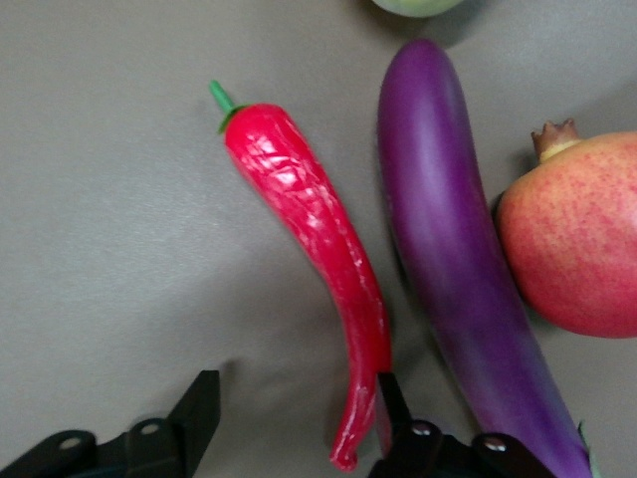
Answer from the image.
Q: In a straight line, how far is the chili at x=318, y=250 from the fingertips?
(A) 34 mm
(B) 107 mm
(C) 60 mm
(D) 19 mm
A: C
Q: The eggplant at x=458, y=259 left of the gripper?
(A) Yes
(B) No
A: B
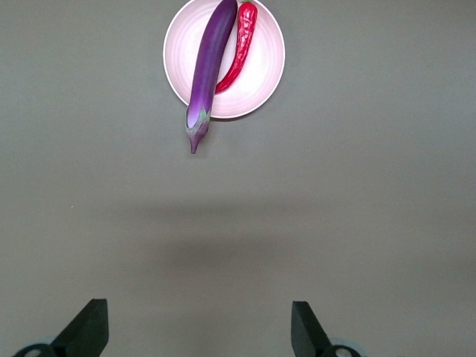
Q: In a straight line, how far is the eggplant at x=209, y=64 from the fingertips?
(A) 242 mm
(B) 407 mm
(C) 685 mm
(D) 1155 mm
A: B
